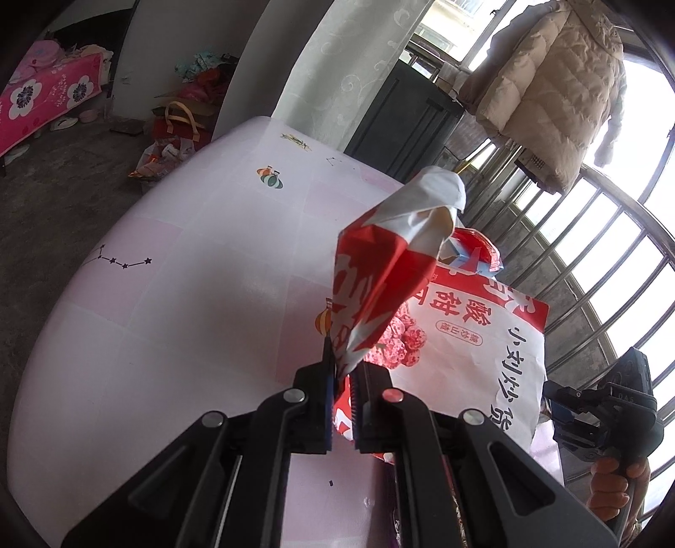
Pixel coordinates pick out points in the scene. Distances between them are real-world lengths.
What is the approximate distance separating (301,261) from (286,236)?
33 mm

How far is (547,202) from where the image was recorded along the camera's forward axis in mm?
931

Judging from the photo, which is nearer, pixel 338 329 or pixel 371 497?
pixel 338 329

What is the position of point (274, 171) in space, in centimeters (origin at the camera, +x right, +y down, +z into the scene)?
(-8.7, -15.4, 32.6)

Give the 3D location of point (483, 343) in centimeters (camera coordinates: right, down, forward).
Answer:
(10.3, 4.3, 16.0)

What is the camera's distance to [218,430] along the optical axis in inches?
2.40

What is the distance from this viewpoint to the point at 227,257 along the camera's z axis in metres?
0.196

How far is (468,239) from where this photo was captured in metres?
0.270

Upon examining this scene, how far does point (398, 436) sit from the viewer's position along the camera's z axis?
67 millimetres

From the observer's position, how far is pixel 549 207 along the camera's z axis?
916mm

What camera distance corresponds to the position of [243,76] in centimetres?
61.0

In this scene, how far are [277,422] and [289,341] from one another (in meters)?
0.110

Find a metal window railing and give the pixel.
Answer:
(591, 236)

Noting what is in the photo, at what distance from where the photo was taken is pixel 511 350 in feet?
0.503

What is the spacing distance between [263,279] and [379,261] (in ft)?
0.449

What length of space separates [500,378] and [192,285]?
226 mm

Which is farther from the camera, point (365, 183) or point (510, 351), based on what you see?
point (365, 183)

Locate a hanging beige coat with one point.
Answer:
(549, 84)

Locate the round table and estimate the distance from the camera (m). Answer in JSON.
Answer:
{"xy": [190, 295], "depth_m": 0.159}

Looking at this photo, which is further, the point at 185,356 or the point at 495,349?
the point at 495,349
